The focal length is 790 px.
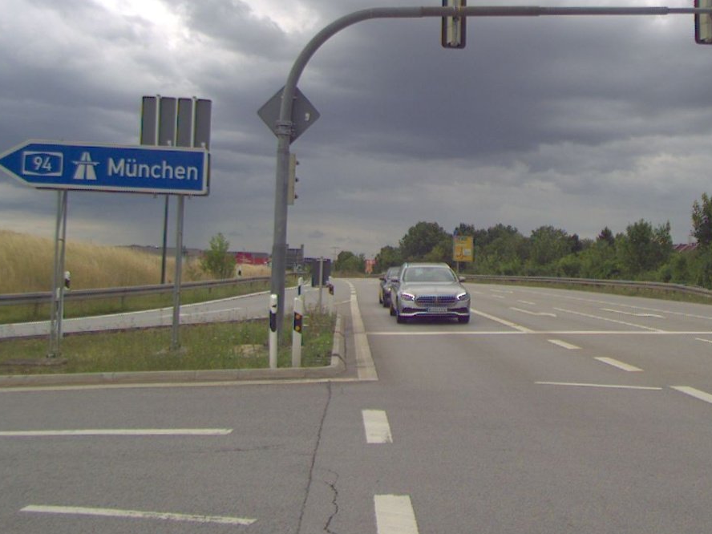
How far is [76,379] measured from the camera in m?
10.0

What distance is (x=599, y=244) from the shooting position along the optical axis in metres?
64.1

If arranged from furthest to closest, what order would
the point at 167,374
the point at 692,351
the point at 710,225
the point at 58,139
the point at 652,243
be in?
the point at 652,243 → the point at 710,225 → the point at 58,139 → the point at 692,351 → the point at 167,374

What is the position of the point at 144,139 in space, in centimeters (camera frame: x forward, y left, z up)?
(1374, 355, 208)

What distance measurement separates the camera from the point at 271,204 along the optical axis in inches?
545

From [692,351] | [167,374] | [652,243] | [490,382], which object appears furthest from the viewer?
[652,243]

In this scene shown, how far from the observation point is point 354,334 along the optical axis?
15001 mm

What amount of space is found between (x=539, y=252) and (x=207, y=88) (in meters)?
63.0

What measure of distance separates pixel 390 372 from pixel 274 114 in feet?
18.3

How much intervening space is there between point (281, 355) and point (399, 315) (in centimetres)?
830

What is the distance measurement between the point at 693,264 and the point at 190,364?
38.9 m

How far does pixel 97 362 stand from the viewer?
11.4m

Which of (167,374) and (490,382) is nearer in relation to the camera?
(490,382)

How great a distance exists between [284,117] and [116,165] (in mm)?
2909

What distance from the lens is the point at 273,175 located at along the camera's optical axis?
13.8 meters

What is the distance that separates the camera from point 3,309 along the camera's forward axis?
2415 centimetres

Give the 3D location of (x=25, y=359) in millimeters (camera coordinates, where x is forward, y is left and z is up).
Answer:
(11622, 4596, -1237)

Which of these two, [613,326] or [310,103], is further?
[613,326]

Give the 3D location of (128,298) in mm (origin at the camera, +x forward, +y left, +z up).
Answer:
(28210, 7763, -1041)

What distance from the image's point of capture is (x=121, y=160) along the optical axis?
13743 mm

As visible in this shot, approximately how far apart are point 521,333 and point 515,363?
14.9 ft

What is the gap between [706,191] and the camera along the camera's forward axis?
45065 mm

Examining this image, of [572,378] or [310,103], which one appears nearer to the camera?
[572,378]
